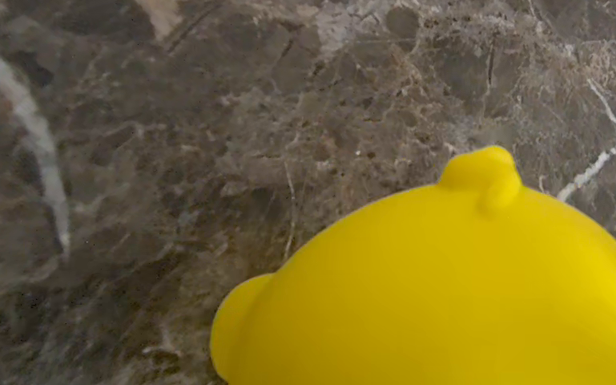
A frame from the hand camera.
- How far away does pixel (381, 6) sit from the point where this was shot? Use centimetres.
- 19.7 cm.
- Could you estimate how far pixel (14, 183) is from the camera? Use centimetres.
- Roughly 14.0 cm from the viewpoint.
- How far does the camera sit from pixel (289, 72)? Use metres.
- Around 0.176 m.
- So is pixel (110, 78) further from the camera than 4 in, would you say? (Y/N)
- Y
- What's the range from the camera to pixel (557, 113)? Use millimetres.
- Pixel (557, 113) sits about 243 mm away.
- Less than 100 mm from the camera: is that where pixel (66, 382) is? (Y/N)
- N
